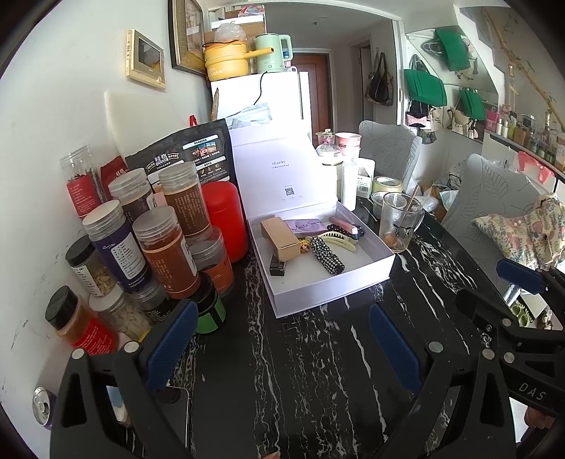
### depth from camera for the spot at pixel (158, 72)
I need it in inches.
That's 16.8 inches.

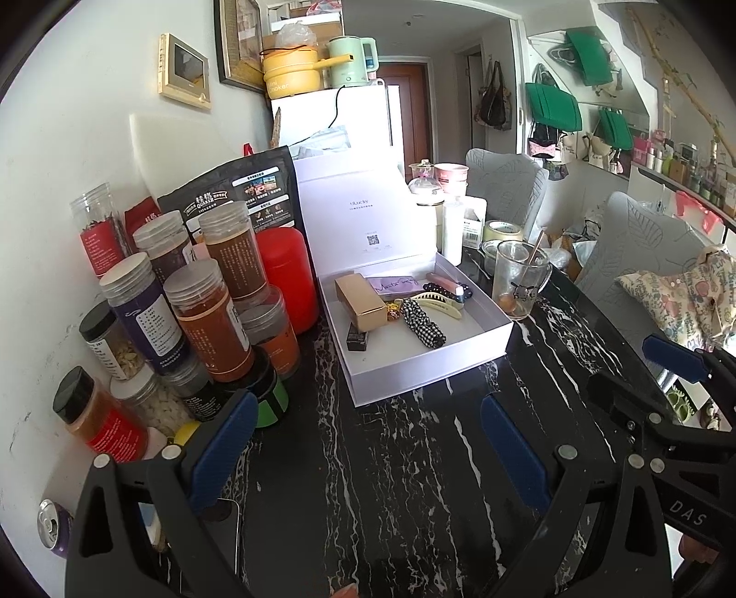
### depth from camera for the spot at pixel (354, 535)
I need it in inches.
That's 8.1 inches.

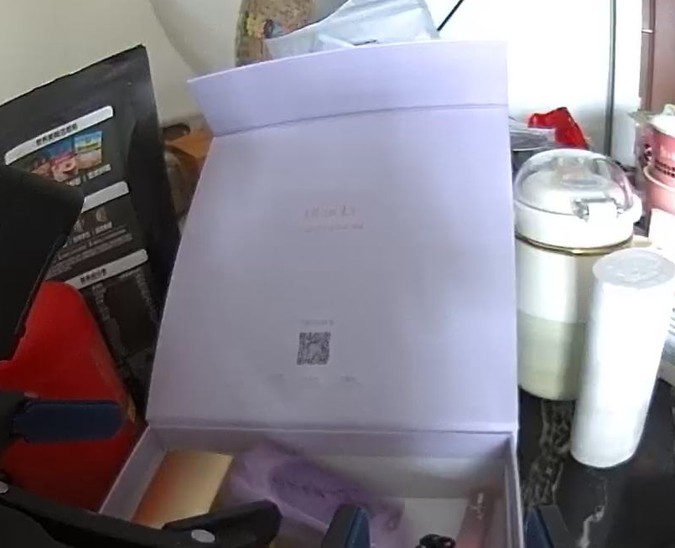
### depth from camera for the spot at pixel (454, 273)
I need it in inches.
That's 11.2 inches.

